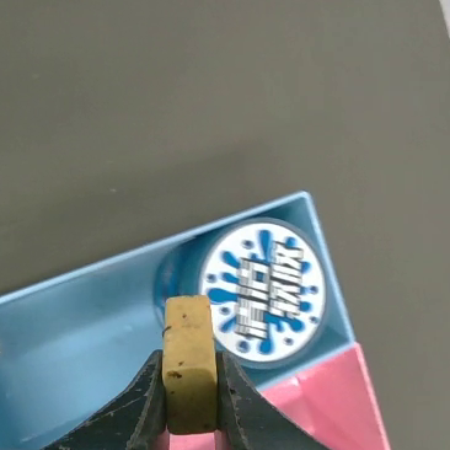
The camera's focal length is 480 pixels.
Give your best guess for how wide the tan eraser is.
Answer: ~0.5 inches
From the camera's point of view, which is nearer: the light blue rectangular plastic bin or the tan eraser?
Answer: the tan eraser
